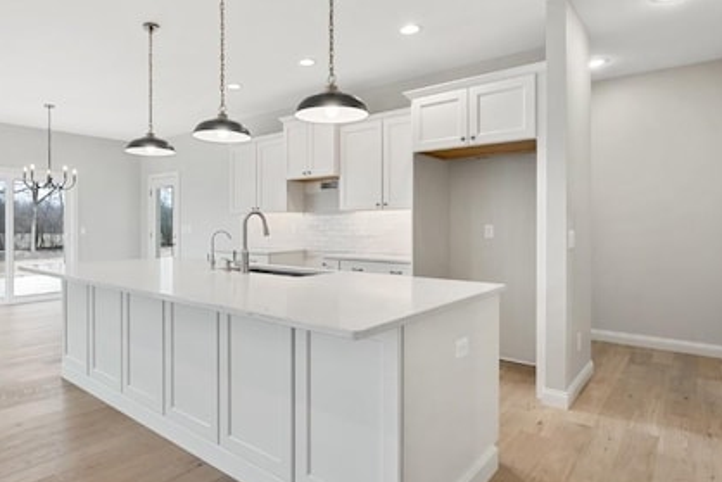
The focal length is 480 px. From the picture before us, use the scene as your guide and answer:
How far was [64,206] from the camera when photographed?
6905 millimetres

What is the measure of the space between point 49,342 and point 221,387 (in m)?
3.23

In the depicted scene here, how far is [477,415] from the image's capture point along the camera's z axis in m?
2.34

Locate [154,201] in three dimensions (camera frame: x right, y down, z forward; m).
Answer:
(-3.56, -0.68, 7.70)

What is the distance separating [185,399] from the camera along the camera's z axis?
2.47m

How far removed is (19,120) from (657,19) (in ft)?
23.4

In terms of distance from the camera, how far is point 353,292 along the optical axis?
2.24 m

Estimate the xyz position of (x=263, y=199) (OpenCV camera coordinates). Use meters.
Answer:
(-1.20, -0.50, 5.62)

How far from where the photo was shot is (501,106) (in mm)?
3693

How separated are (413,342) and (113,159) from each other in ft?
24.1

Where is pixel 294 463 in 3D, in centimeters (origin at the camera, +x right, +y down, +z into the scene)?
(-29, 94, 202)

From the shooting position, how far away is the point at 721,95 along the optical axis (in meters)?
4.64

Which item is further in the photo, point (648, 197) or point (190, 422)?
point (648, 197)

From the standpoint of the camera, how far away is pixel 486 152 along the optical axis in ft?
14.2

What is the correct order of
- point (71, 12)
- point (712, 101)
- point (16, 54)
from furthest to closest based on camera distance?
point (712, 101)
point (16, 54)
point (71, 12)

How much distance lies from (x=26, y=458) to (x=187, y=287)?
1227 mm

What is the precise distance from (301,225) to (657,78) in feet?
12.3

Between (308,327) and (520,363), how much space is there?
3.33 metres

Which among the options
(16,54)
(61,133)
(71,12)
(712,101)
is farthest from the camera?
(61,133)

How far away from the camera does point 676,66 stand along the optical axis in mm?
4759

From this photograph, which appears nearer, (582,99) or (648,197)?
(582,99)

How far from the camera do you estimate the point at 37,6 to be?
111 inches
